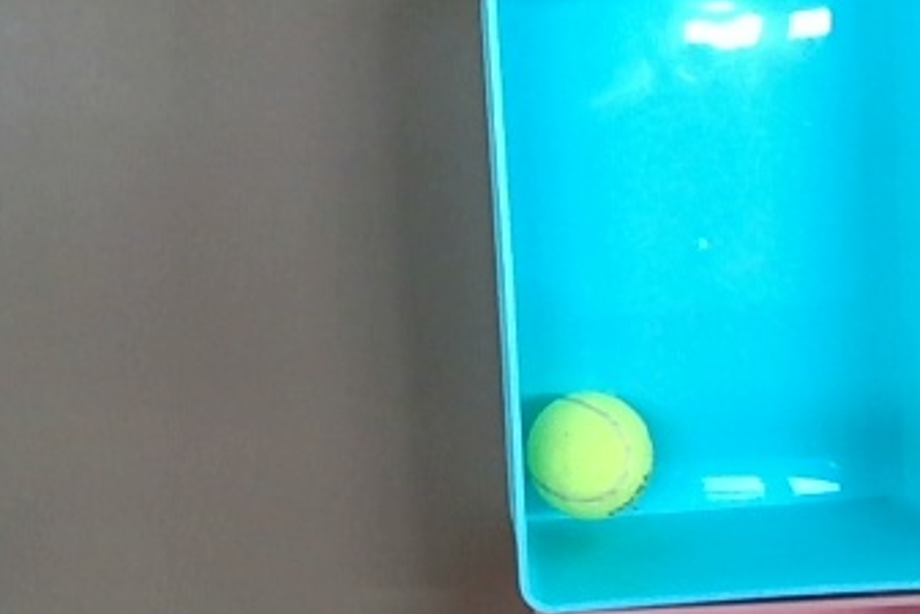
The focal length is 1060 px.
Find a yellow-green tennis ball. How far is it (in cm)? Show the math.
Location: (588, 448)
Endpoints: (589, 394), (589, 517)
Size in pixels = 517 - 394 = 123 px
Real size ≈ 6.2 cm
Depth = focal length × real size / size in pixels = 1060 × 6.2 / 123 = 53.4 cm
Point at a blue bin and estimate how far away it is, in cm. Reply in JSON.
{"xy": [760, 107], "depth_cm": 56.9}
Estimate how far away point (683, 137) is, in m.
0.572
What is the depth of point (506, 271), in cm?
48.9
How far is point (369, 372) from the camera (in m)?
0.592
